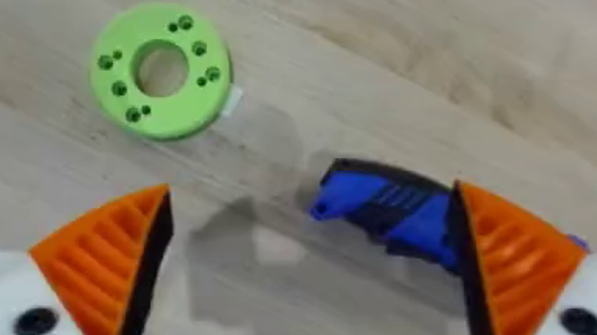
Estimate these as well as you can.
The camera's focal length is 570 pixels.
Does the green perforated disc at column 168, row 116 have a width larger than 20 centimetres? No
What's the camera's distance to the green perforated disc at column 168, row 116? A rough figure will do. Seen from the camera, the green perforated disc at column 168, row 116 lies at a depth of 37 centimetres.
